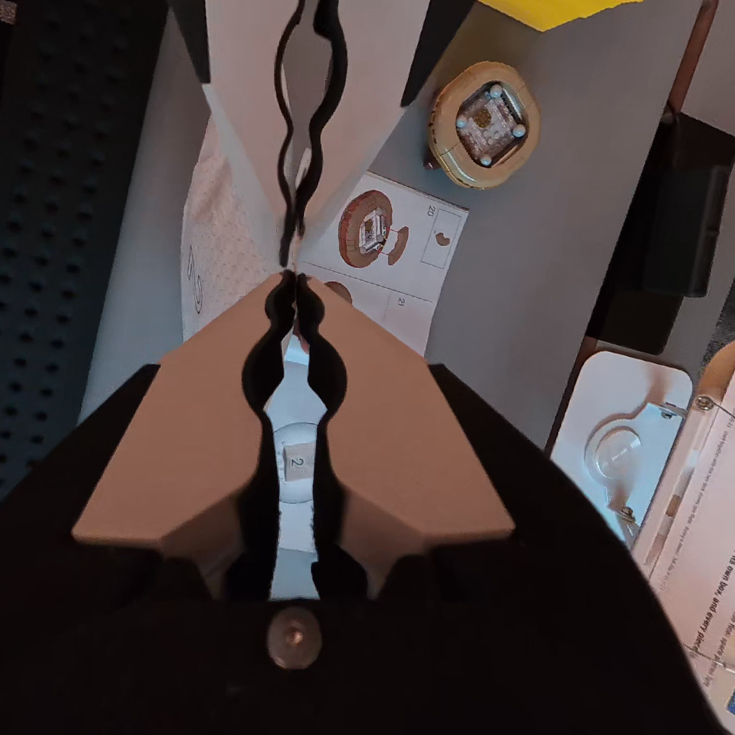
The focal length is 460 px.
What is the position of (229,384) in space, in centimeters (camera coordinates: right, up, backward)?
(-2.8, -0.3, -8.8)

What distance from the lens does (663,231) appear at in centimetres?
53.3

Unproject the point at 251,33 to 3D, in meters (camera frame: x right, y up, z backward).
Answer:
(-0.032, 0.090, -0.110)

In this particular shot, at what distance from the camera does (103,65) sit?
0.991ft

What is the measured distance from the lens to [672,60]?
497 mm

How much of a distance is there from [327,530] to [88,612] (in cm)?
3.6

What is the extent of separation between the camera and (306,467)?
1.595 feet

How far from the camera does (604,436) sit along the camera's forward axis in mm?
601

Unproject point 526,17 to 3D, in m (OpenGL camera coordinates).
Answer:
(0.142, 0.327, -0.418)

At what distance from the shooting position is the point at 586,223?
0.52 metres

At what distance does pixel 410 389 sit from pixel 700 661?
0.49 meters

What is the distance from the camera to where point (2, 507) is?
6.4 cm

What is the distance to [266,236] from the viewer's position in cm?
15.3

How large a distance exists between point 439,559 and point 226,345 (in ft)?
0.19

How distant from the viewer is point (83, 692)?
4.7cm
